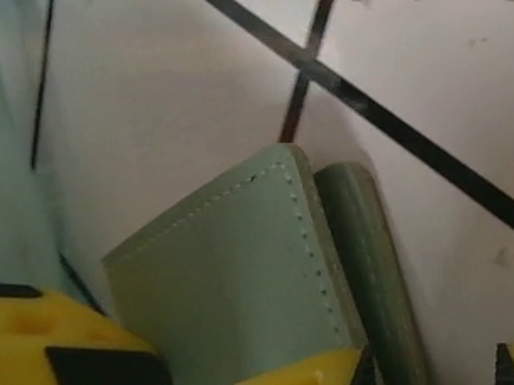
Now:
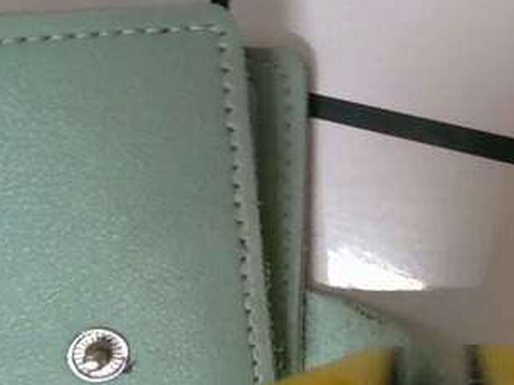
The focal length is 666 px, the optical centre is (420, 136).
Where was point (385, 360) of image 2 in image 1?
on the gripper
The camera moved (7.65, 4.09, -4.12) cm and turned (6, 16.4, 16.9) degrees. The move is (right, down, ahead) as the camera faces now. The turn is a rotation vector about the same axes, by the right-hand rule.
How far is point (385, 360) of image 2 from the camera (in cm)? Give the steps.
Match in image 1: it moves with the camera, so can't triangulate
Depth by eye: about 8.5 cm
